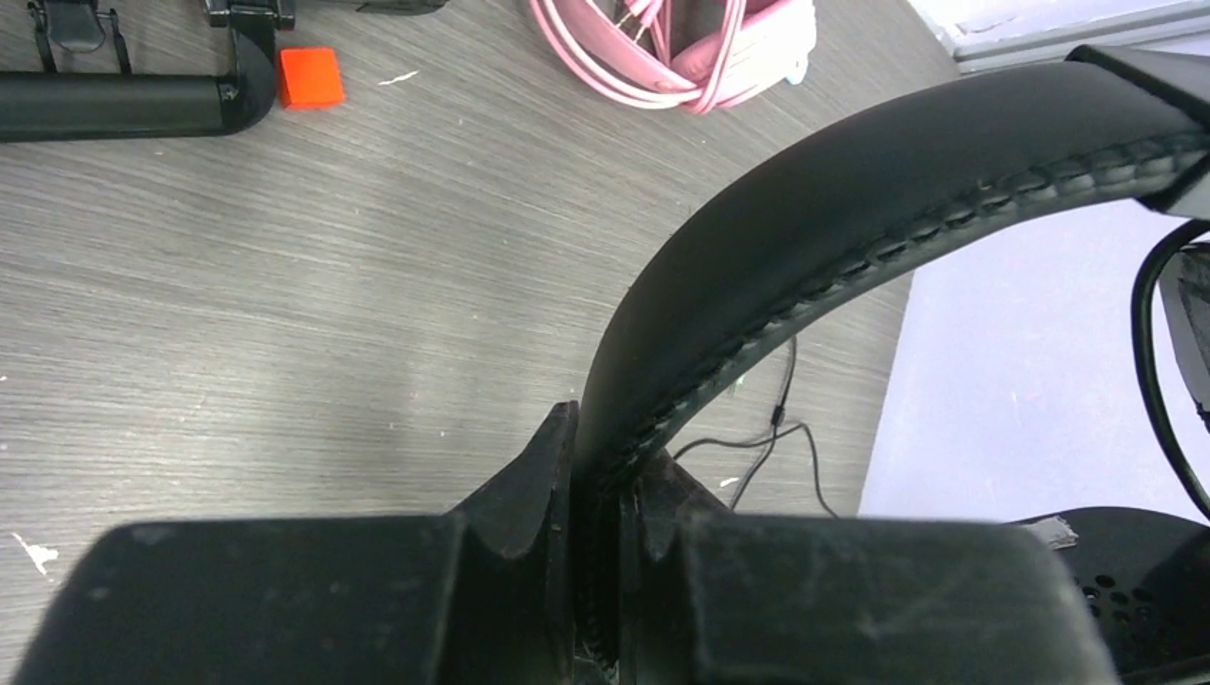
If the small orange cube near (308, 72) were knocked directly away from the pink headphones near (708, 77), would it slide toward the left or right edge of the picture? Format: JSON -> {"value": "left"}
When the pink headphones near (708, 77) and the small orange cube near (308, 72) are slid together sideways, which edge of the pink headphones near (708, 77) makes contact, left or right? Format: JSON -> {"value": "left"}
